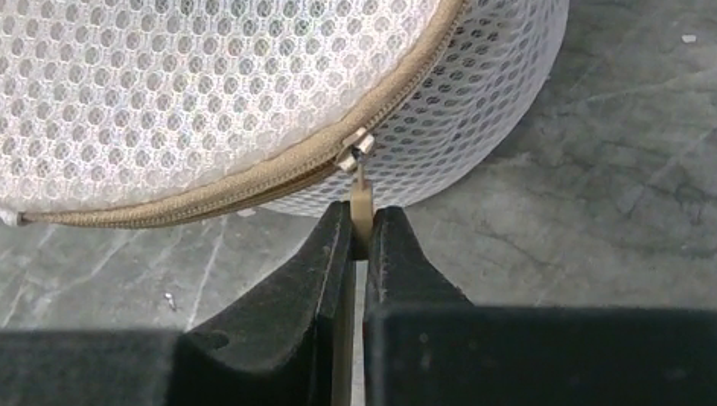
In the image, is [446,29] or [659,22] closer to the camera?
[446,29]

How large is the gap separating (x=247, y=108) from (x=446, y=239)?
12.0 cm

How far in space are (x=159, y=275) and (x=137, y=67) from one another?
150mm

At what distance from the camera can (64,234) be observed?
0.286 m

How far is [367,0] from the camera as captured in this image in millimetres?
125

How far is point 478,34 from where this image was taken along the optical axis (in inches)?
5.65

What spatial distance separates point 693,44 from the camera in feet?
0.692

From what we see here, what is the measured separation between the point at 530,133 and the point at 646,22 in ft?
0.180

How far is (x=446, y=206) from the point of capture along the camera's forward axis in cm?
23.4

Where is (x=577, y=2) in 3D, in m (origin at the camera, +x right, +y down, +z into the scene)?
(0.078, -0.071, 0.224)

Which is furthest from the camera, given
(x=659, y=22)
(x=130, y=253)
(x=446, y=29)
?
(x=130, y=253)

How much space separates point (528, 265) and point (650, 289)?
0.129 feet

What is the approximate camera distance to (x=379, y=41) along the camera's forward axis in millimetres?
125

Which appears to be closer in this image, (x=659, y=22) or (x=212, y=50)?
(x=212, y=50)

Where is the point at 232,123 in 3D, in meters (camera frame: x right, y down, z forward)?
(-0.025, -0.016, 0.131)

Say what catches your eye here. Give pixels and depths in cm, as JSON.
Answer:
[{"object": "zipper", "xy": [241, 198], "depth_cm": 13.5}]

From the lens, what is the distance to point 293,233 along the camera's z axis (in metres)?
0.253

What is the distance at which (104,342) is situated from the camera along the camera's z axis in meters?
0.035
